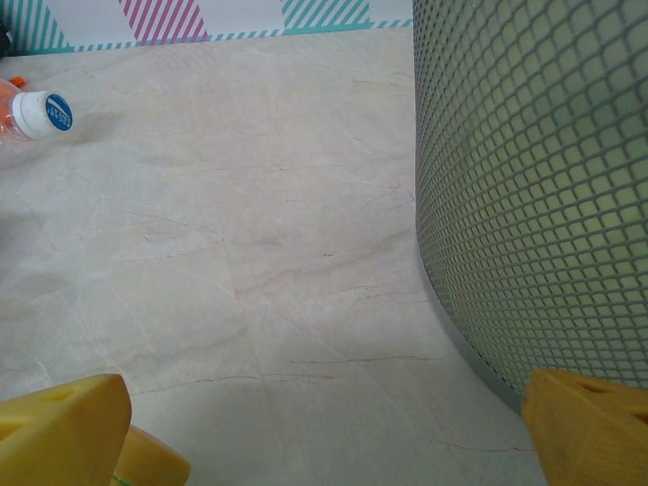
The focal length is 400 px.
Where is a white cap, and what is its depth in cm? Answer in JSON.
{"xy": [42, 113], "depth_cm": 26.2}
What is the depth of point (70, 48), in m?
0.47
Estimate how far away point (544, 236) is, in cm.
9.1
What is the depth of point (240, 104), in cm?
30.9
